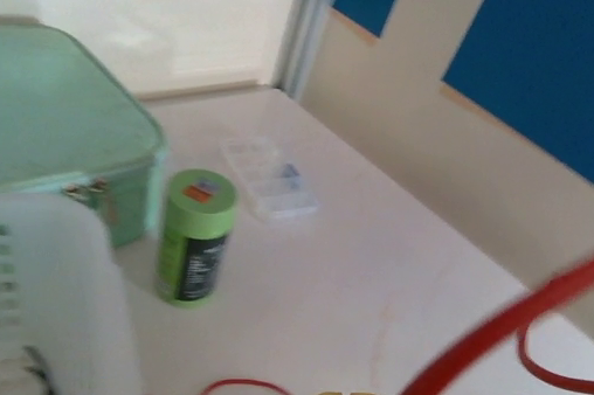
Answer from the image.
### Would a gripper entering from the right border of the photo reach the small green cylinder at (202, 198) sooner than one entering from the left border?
no

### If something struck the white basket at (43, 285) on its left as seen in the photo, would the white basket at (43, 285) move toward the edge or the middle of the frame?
the middle

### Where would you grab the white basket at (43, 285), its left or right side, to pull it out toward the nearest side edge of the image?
left

